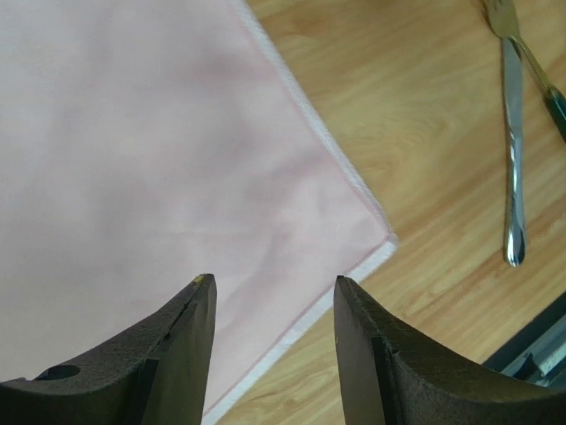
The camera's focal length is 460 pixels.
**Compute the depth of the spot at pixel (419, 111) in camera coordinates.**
289 mm.

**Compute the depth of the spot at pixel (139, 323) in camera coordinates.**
101 mm.

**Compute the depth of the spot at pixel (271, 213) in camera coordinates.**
254 mm.

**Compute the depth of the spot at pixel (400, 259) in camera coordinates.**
292 mm.

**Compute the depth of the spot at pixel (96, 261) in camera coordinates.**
219 mm.

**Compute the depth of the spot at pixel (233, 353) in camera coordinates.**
251 mm.

